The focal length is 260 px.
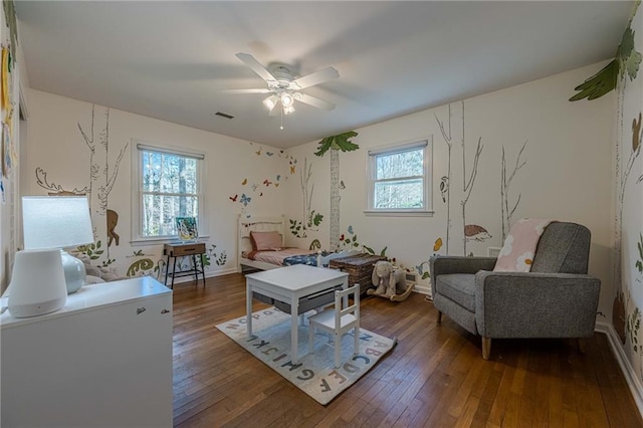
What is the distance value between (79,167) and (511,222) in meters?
4.97

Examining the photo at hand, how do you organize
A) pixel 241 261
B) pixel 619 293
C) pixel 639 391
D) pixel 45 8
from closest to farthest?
pixel 639 391 → pixel 45 8 → pixel 619 293 → pixel 241 261

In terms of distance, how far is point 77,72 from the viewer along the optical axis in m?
2.49

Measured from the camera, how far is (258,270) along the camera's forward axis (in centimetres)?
445

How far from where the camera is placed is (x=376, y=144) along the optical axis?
3.90 metres

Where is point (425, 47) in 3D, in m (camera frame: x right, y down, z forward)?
(0.82, -1.31, 2.08)

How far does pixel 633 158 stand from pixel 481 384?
185 centimetres

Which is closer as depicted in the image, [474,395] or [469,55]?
[474,395]

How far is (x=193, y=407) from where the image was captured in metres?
1.45

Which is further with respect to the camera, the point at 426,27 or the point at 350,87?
the point at 350,87

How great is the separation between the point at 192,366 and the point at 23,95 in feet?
9.25

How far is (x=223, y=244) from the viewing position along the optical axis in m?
4.44

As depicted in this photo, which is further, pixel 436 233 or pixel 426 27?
pixel 436 233

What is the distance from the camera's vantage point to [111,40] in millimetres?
2010

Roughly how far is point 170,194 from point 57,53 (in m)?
1.99

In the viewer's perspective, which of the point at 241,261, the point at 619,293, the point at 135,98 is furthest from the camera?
the point at 241,261

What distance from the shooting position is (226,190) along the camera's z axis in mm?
4465

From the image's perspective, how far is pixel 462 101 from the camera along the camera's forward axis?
3.11 metres

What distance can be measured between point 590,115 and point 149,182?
16.6 ft

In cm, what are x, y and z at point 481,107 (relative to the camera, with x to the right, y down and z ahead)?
(181, -121, 298)

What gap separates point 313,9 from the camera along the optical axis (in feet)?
5.56

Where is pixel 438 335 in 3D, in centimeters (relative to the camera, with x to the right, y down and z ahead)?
(102, 105, 230)

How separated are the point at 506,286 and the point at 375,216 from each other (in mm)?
2187
